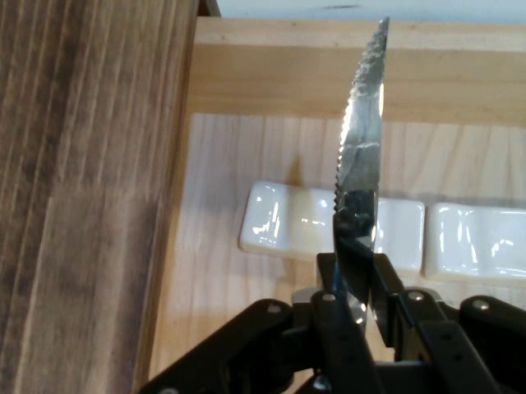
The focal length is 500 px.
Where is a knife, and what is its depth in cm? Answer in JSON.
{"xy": [360, 139], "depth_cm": 15.8}
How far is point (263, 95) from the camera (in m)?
0.303
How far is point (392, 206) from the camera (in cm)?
29.3
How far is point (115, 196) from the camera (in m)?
0.213
